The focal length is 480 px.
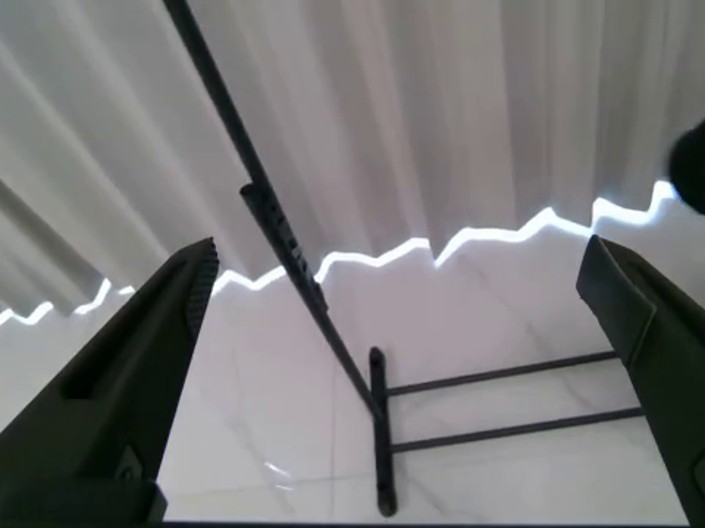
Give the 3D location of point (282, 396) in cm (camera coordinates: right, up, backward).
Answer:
(-18.0, -34.2, -123.1)

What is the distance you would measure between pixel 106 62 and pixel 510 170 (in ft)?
3.252

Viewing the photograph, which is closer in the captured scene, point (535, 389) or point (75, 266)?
point (535, 389)

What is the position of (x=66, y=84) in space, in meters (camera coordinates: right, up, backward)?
(-0.623, 0.393, -1.045)

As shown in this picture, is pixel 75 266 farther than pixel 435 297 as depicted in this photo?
Yes

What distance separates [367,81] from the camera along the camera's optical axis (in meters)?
1.082

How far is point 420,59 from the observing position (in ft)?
3.441

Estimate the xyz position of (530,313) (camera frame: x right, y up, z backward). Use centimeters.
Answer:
(45.2, -12.5, -120.6)

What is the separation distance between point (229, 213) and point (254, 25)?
1.704ft

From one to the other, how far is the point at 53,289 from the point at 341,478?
3.756 ft

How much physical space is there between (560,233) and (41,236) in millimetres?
1529

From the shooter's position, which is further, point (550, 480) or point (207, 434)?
point (207, 434)

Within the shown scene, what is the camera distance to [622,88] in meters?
1.122

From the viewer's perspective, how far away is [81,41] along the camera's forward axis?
38.52 inches

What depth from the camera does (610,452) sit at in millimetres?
951

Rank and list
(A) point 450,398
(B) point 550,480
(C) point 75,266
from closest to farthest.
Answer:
(B) point 550,480 < (A) point 450,398 < (C) point 75,266

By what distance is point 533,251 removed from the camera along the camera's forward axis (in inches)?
51.98

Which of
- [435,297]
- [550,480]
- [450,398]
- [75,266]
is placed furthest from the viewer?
[75,266]

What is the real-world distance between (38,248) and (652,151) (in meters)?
1.769

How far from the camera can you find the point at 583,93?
1.125 m

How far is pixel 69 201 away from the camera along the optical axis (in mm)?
1288

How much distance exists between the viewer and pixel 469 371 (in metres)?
1.146

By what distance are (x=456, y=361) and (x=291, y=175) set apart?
0.638m
